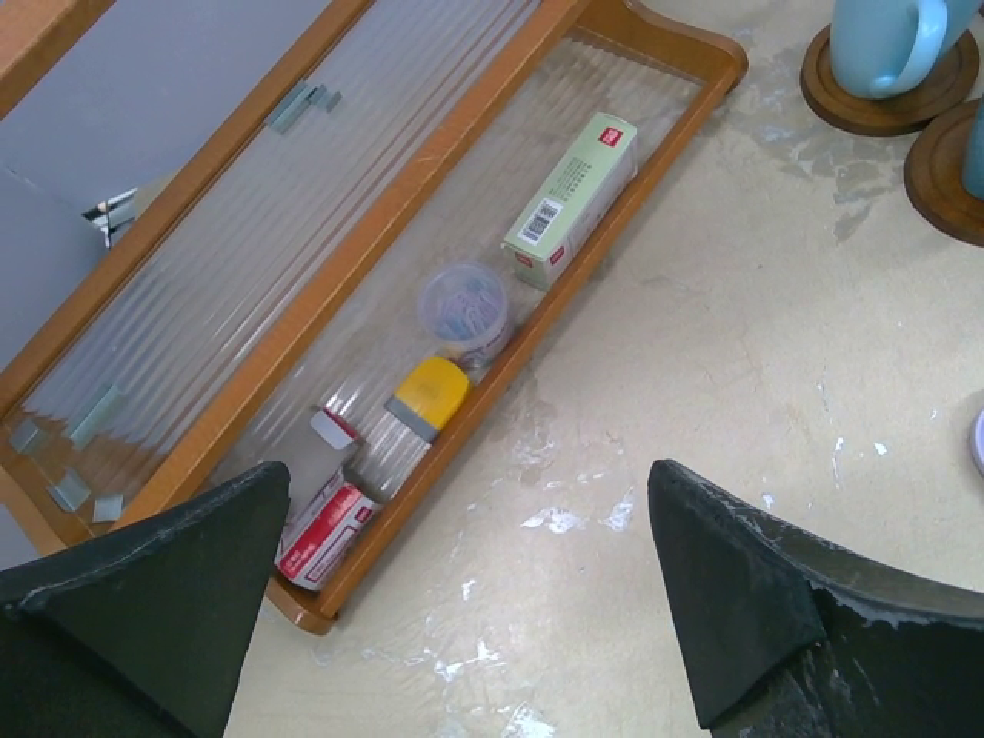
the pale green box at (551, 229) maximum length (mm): 125
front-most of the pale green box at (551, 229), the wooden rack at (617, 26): pale green box
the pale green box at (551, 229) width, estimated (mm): 46
